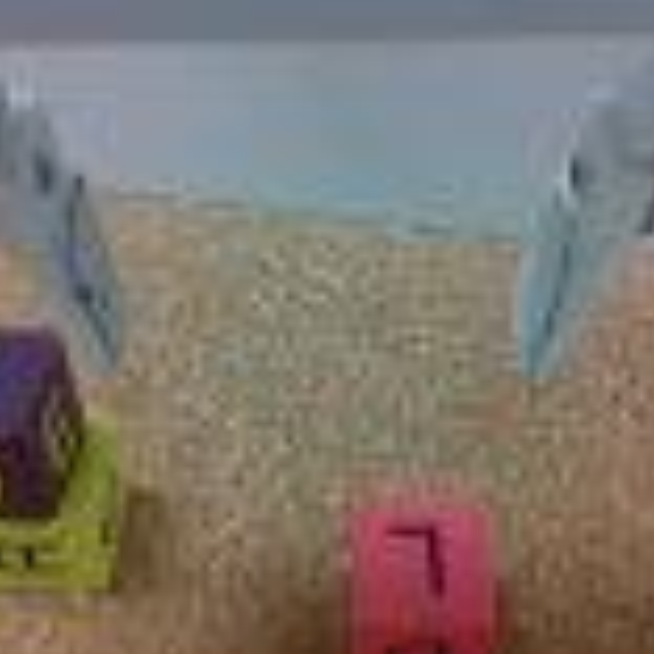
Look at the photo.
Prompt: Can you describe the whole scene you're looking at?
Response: My two pale gripper fingers are open above a speckled tan surface. A purple block rests on a yellow-green one at the left, and a reddish-pink block with a dark letter-like mark sits near the bottom. A pale grey area runs across the background.

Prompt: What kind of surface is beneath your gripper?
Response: It is a tan, speckled surface that looks like cork.

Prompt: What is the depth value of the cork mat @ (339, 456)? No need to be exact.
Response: Approx. 27 centimeters

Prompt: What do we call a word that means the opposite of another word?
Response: A word with the opposite meaning is called an antonym.

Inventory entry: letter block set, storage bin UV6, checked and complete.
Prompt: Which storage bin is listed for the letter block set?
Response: Bin UV6

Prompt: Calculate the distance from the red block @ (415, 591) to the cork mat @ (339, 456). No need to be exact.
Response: Approx. 7 centimeters

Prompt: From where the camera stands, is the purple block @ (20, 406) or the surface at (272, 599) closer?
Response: The purple block @ (20, 406)

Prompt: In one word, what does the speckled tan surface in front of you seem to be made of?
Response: Cork

